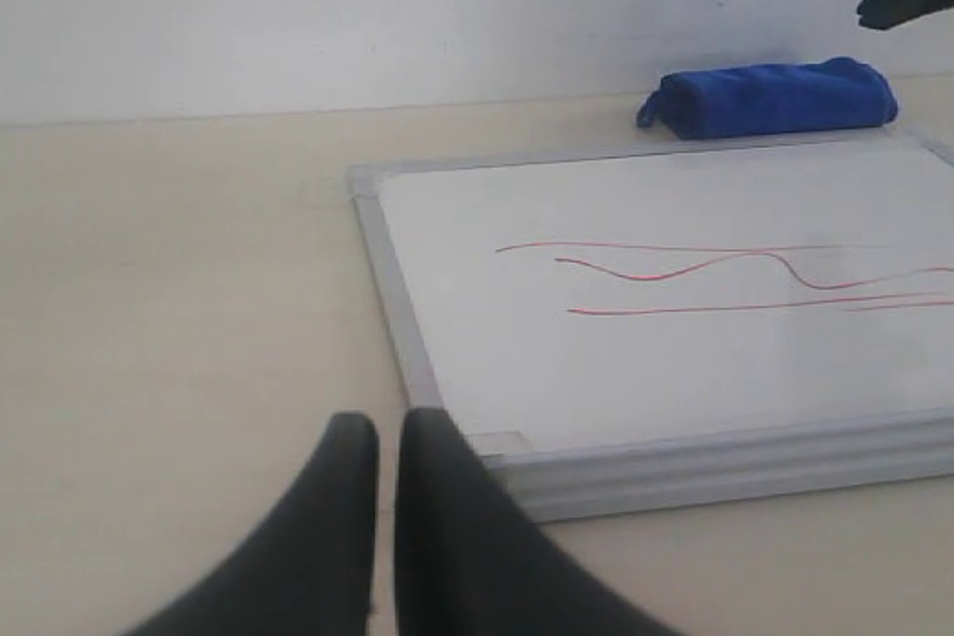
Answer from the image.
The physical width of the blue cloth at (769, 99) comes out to 50 mm.
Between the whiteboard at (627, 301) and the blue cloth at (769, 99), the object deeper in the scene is the blue cloth.
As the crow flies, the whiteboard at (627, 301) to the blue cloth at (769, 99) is 251 mm.
